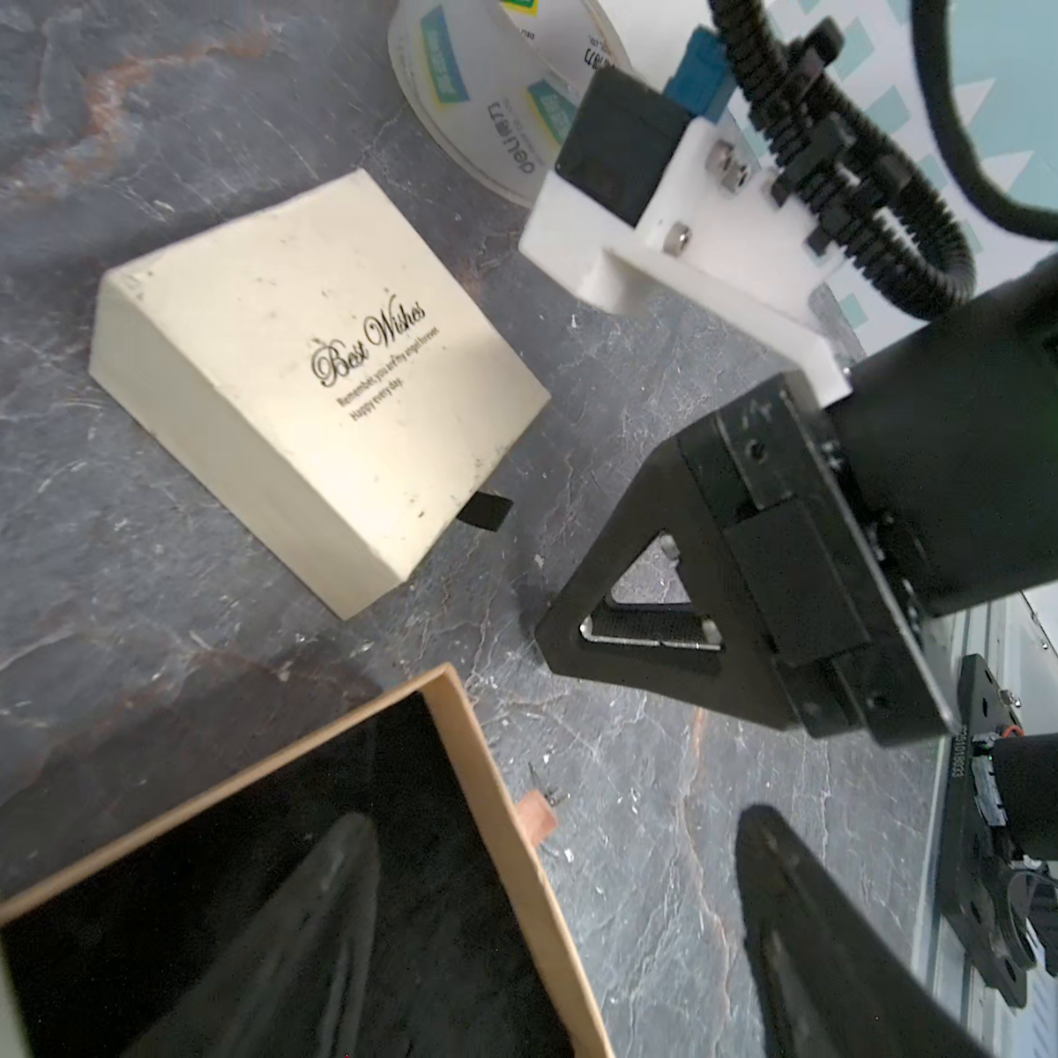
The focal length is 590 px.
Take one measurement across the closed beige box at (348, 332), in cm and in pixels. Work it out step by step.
Actual size ≈ 8.4 cm
Edges: (201, 483), (429, 249)
Size in the image = √((429 - 201)² + (483 - 249)²) = 327 px
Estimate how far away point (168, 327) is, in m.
0.114
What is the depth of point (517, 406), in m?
0.171
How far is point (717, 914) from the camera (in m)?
0.200
